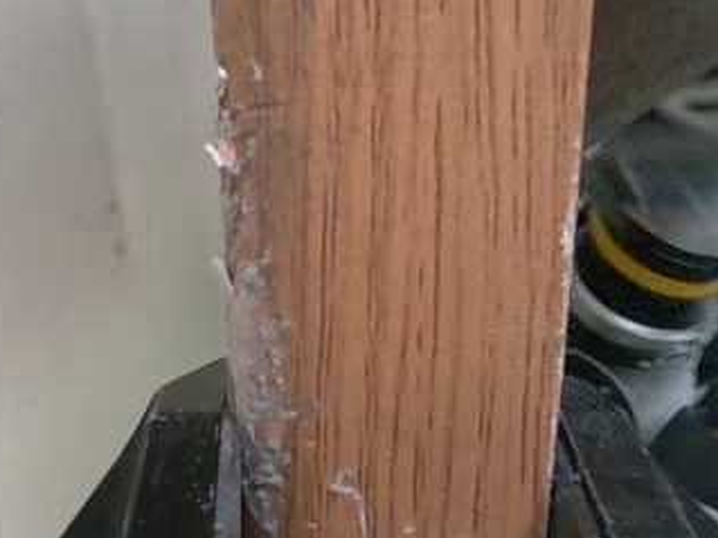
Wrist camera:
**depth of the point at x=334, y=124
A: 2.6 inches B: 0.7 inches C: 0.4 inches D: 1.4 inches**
A

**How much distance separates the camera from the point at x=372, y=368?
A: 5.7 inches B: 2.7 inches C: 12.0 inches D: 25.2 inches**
B

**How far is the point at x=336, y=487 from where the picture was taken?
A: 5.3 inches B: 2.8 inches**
B

